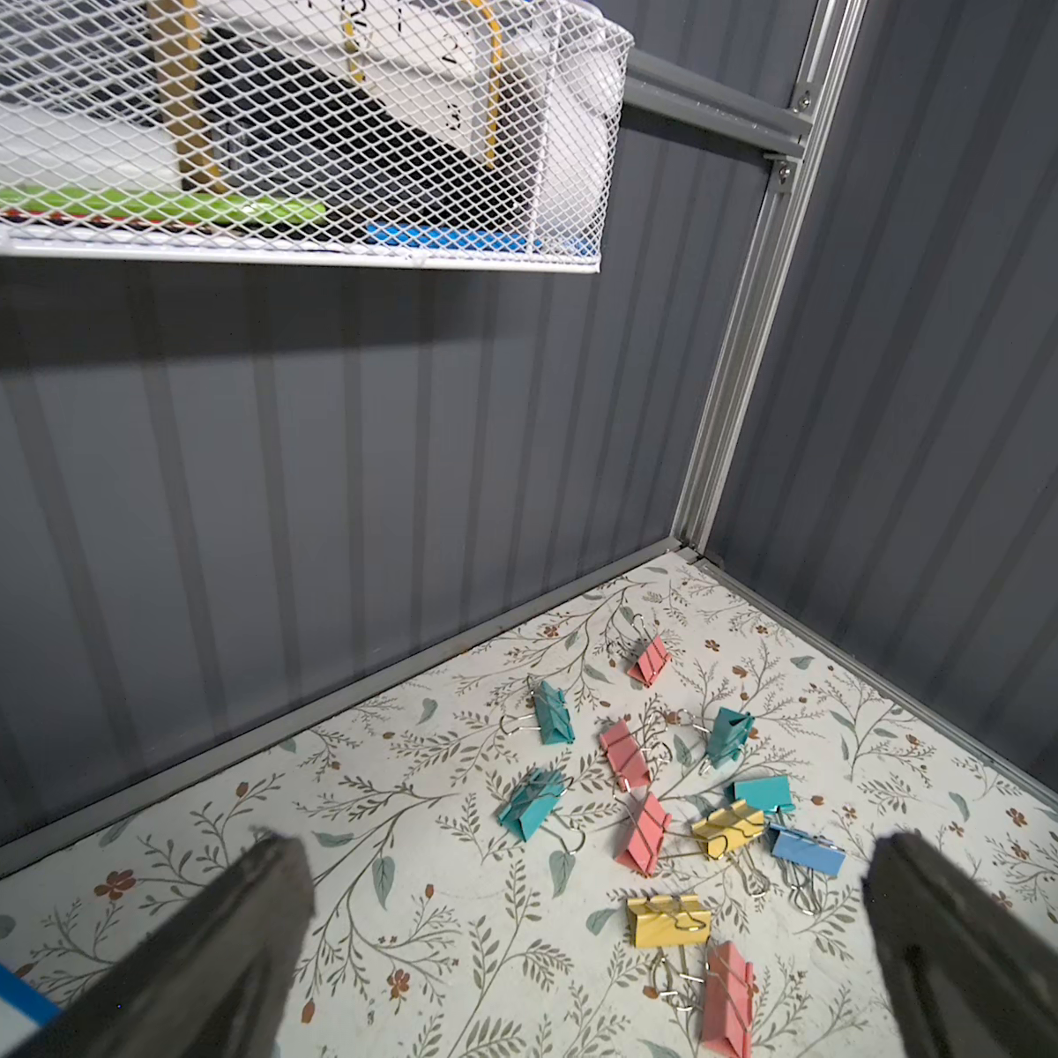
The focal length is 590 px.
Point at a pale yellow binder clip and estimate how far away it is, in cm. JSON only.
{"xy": [666, 920], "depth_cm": 38.1}
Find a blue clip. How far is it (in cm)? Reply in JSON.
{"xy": [548, 699], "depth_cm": 50.9}
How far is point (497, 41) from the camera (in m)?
0.295
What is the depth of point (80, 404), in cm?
30.9
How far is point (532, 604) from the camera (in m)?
0.636
